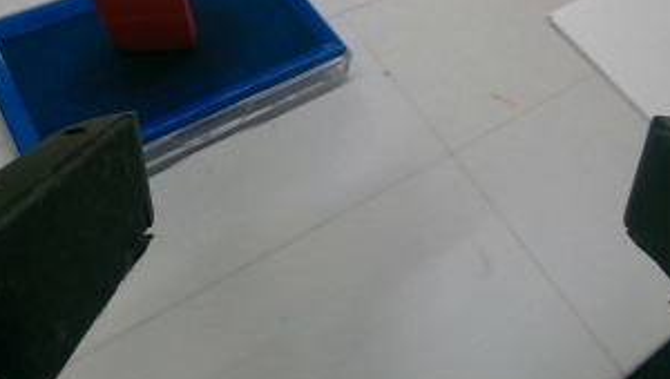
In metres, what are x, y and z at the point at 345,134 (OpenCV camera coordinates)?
(0.005, -0.024, 0.211)

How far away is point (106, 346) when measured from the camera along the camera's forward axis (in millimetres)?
167

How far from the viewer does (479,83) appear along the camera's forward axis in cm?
22.8

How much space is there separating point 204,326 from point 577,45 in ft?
0.728

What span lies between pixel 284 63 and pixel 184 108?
1.80 inches

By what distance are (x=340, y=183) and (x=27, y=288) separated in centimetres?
14.5

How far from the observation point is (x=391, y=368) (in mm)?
171

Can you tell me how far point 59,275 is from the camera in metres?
0.068

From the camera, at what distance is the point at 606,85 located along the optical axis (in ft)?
0.765

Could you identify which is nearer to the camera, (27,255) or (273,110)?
(27,255)

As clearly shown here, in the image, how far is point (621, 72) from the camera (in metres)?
0.237

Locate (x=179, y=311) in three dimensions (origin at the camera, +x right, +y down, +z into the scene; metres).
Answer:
(-0.054, 0.043, 0.174)

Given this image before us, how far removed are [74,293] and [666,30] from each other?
302mm

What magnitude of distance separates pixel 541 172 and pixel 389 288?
0.286 ft

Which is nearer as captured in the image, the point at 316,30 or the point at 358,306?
the point at 358,306

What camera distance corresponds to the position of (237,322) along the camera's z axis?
0.174m

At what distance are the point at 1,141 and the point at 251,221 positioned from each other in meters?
0.105

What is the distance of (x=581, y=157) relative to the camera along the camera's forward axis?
0.703 ft

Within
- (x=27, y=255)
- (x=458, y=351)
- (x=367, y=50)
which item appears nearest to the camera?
(x=27, y=255)

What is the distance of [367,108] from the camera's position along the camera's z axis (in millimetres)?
218

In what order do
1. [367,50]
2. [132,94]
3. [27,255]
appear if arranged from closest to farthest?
[27,255] < [132,94] < [367,50]

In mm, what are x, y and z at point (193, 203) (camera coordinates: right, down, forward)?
(-55, 6, 192)
